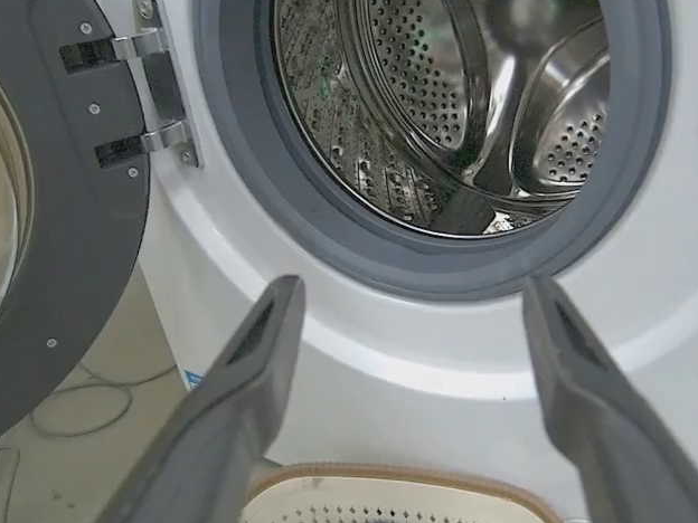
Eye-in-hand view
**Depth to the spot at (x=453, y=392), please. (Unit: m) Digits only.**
0.448

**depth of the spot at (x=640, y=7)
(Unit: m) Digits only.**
0.262

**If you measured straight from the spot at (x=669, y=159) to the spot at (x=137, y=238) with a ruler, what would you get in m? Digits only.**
0.403

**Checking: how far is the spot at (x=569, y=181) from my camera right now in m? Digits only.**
0.662

